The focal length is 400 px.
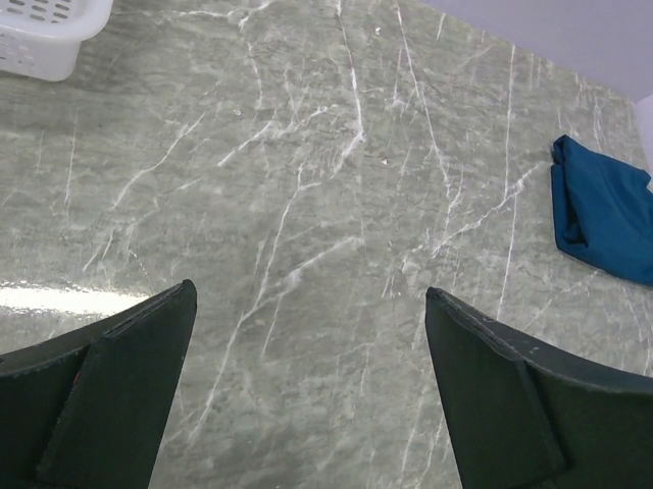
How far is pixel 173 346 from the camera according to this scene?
0.13 m

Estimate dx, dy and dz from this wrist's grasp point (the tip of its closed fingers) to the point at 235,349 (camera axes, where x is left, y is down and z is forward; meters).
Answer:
(0.072, 0.072, 0.197)

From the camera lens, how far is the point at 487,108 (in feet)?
1.93

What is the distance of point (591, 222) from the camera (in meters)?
0.56

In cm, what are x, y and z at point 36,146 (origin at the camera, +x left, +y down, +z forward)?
(23.7, -8.3, 32.4)

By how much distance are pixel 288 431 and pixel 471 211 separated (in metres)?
0.35

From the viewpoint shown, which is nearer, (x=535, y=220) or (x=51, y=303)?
(x=51, y=303)

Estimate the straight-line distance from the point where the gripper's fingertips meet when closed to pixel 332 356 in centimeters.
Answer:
24.8

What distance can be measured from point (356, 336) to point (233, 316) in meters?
0.12

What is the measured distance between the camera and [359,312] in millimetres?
407

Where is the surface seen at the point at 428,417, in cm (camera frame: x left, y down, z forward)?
(-10.6, 17.4, 40.7)

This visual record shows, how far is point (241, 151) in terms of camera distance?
40.1 cm

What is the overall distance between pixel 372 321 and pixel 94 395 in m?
0.34

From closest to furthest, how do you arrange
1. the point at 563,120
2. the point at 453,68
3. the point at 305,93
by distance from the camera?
the point at 305,93
the point at 453,68
the point at 563,120

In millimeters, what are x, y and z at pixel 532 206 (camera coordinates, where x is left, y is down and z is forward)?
(-298, -59, 571)

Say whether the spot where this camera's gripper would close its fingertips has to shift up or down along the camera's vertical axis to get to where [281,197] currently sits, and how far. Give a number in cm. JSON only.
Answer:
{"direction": "up", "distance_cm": 6.8}

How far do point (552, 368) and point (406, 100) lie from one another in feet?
1.64

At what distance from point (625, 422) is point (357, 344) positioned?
1.163ft

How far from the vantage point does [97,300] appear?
31.3 centimetres

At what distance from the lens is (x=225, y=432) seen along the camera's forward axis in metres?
0.33

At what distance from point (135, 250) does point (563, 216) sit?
570mm

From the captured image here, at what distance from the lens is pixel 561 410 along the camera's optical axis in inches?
2.47

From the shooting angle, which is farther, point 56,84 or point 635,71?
point 635,71

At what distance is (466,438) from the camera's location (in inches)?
4.16

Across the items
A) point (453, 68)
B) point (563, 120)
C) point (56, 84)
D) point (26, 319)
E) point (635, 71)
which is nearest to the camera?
point (26, 319)

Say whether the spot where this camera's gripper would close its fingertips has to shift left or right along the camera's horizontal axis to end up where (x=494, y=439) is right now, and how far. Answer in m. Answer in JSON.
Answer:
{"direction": "right", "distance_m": 0.044}
